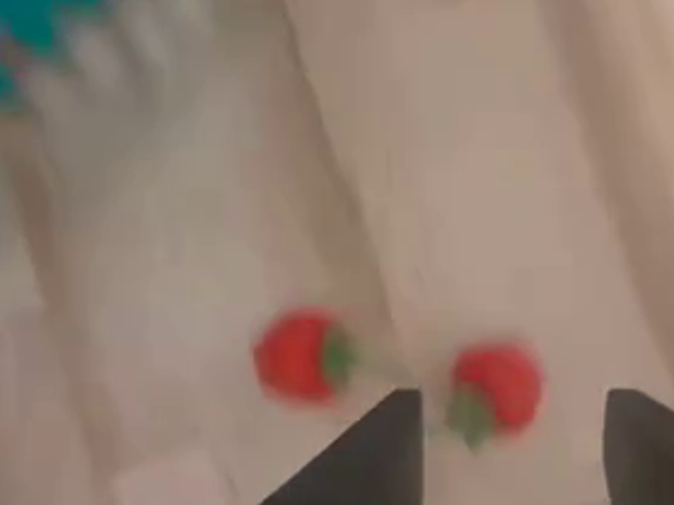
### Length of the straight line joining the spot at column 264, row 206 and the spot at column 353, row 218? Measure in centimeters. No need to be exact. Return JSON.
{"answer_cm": 4}

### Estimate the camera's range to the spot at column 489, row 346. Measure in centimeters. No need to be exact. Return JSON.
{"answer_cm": 33}

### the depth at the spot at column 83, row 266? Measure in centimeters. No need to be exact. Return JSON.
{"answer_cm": 36}

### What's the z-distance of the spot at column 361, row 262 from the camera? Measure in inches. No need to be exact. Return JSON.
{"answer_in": 14}

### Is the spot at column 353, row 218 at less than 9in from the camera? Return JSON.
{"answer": false}

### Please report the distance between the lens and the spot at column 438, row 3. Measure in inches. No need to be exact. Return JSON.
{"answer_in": 15}

